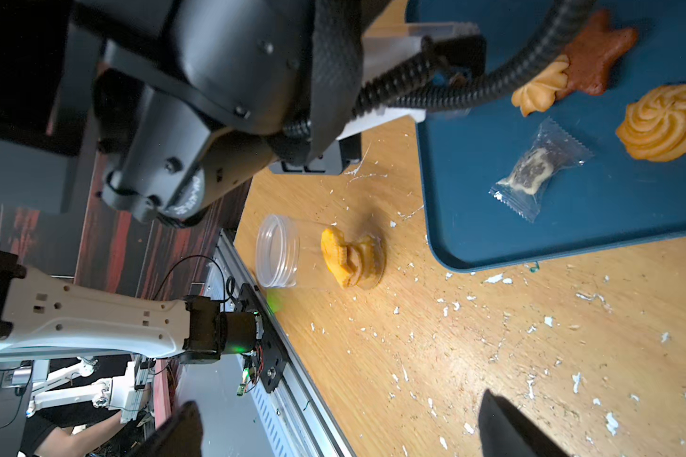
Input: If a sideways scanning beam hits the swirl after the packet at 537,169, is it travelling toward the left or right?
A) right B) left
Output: A
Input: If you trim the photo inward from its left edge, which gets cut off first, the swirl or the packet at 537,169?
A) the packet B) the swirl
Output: A
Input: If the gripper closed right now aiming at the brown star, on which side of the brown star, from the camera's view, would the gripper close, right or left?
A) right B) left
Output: B
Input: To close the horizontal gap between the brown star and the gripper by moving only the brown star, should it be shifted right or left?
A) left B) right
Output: A
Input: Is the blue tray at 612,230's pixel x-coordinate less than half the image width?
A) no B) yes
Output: A
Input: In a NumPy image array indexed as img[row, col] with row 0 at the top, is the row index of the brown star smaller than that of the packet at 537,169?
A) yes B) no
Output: A
